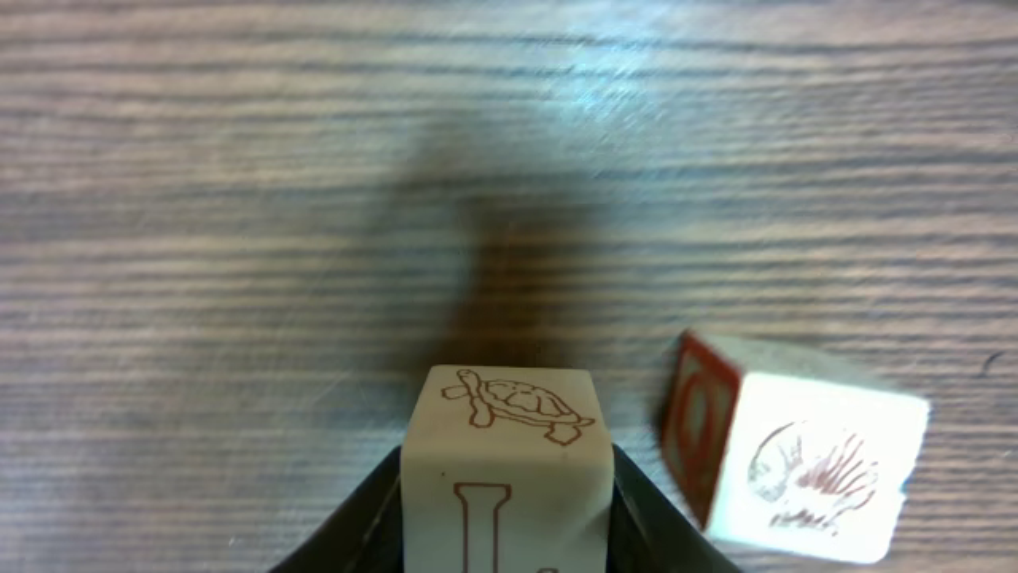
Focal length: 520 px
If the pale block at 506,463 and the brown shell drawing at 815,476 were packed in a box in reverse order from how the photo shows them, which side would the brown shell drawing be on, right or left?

left

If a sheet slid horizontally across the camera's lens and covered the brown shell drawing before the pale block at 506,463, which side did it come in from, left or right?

right

